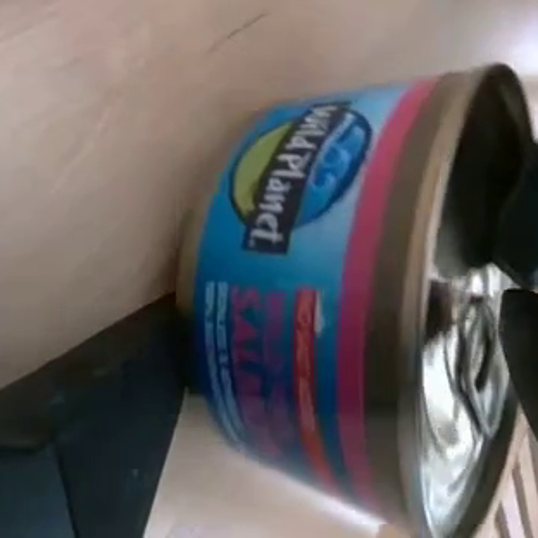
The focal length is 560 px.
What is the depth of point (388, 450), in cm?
7.9
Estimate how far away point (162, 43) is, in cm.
8.4
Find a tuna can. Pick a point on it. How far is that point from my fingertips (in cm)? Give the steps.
Where the fingertips would meet: at (341, 324), depth ≈ 10.9 cm
Tuna can: at (342, 280), depth ≈ 7.9 cm
Ahead = object depth − fingertip depth = 7.9 − 10.9 = -3.0 cm
Right of the fingertips ≈ -0.3 cm
Down from the fingertips ≈ -1.1 cm
Total distance = √(ahead² + right² + down²) = √((-3.0)² + (-0.3)² + (-1.1)²) = 3.2 cm
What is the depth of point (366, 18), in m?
0.126
